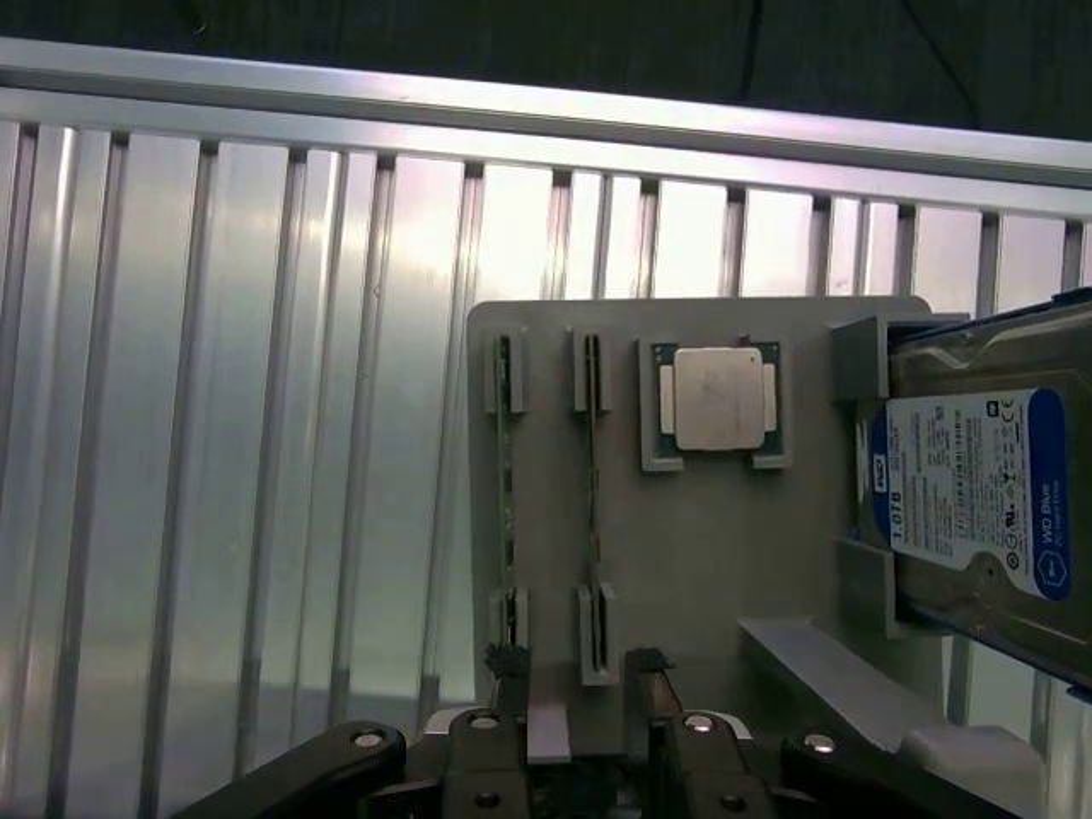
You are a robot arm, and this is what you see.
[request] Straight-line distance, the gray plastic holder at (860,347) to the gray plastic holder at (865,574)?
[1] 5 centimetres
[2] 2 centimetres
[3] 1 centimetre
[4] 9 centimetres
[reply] [4] 9 centimetres
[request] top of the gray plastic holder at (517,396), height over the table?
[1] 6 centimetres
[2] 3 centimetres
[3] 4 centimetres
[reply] [2] 3 centimetres
